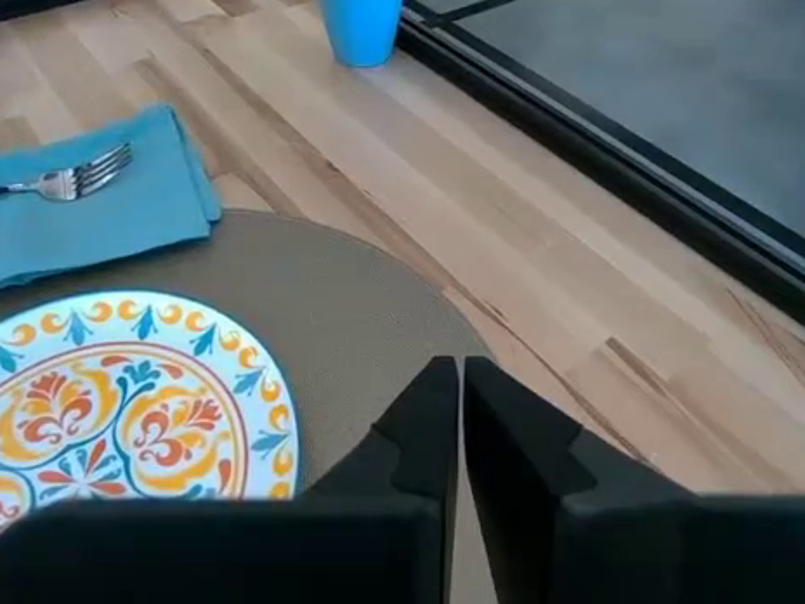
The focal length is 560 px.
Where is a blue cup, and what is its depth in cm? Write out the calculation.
Position in the image: (354, 23)
Edge pixels: (325, 23), (398, 23)
Span in pixels = 398 - 325 = 73 px
Real span ≈ 6.2 cm
Depth = focal length · real span / span in pixels = 560 · 6.2 / 73 = 47.6 cm
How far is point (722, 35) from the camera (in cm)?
229.7
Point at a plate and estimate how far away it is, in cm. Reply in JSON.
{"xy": [111, 398], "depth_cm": 28.0}
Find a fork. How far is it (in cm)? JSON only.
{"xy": [61, 186], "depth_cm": 37.2}
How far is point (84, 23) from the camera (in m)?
0.529
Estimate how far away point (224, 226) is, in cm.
36.9
